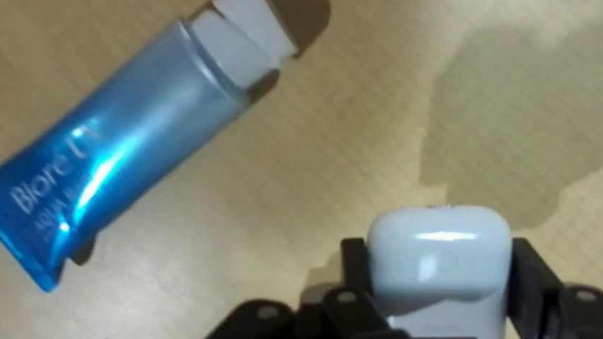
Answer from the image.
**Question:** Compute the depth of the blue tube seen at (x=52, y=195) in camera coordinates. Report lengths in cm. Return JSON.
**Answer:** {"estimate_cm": 20.8}

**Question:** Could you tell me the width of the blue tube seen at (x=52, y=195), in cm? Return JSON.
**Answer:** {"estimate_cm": 4.0}

